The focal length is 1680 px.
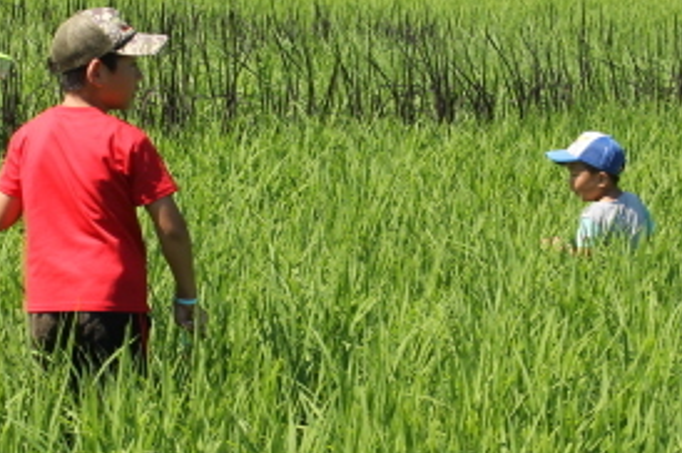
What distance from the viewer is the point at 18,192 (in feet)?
11.7

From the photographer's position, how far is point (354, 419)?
3286mm

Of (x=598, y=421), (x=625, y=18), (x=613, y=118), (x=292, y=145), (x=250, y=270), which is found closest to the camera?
(x=598, y=421)

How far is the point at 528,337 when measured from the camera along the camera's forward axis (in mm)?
4078

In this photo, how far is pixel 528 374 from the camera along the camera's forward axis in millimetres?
3710

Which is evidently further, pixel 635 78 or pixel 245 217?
pixel 635 78

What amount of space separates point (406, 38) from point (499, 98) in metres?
2.21

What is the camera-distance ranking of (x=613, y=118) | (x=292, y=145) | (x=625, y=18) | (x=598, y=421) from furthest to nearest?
(x=625, y=18), (x=613, y=118), (x=292, y=145), (x=598, y=421)

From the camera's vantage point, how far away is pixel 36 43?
34.3 ft

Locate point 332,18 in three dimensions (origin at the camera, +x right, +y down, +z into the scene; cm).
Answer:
(-7, -169, 1372)

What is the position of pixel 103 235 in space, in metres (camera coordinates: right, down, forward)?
(-0.49, 0.02, 3.46)

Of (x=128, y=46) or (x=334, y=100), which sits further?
(x=334, y=100)

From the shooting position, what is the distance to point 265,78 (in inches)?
368

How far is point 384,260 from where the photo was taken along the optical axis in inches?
195

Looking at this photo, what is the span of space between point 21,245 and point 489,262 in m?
1.40

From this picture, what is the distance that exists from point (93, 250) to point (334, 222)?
2.17 metres

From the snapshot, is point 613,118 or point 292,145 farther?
point 613,118

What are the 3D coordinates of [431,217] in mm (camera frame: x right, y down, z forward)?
(301, -29, 5658)

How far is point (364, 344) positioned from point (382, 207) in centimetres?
188

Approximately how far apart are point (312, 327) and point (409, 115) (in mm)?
4588

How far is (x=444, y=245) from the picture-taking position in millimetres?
5140

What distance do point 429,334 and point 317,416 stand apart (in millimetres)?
617

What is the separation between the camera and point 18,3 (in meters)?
12.7
